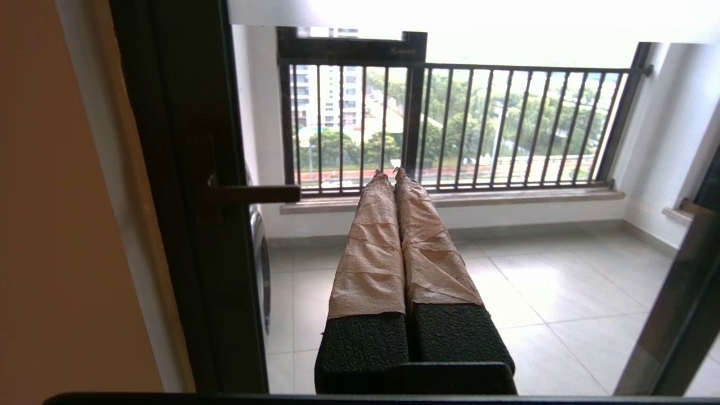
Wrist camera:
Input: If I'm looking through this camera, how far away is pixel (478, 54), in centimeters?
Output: That's 195.5 cm.
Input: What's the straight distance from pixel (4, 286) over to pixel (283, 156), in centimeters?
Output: They're about 170.4 cm apart.
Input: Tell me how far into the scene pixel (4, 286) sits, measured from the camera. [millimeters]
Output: About 265 mm.
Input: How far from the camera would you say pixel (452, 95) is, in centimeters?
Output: Pixel (452, 95) sits about 203.4 cm away.
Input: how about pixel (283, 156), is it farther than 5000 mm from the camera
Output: No.
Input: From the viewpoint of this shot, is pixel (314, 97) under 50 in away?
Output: No.
